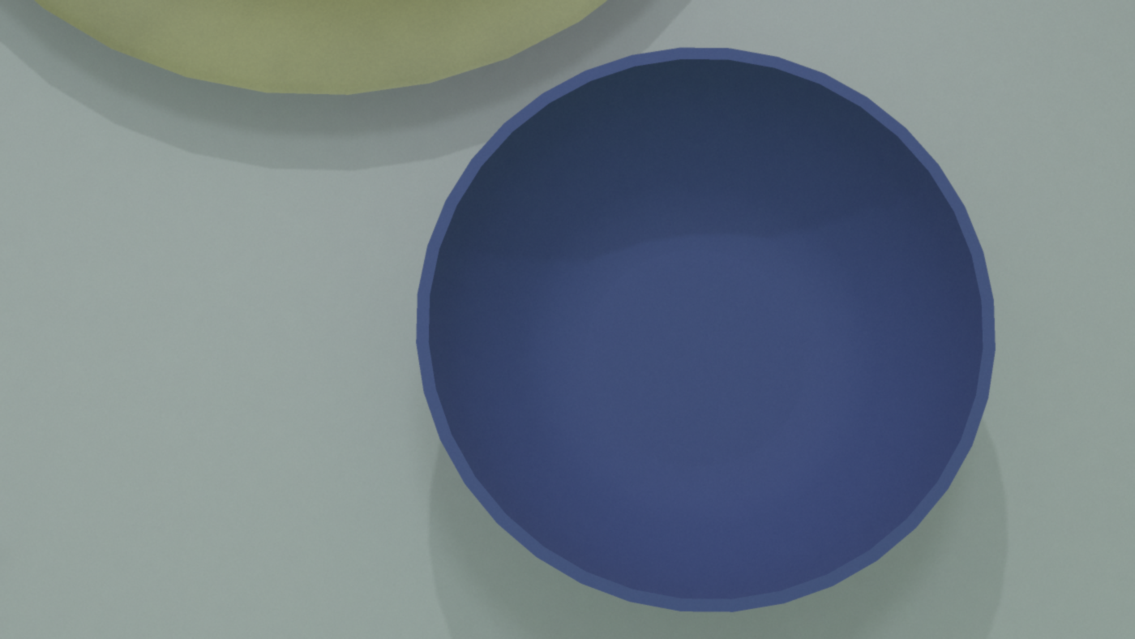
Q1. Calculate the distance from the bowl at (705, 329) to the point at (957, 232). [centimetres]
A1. 7.2

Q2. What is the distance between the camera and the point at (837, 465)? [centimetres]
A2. 56.5

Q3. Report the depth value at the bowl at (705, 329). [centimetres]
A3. 58.0

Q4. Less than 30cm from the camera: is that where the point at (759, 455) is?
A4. No.

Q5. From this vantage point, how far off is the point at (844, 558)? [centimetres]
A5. 53.1

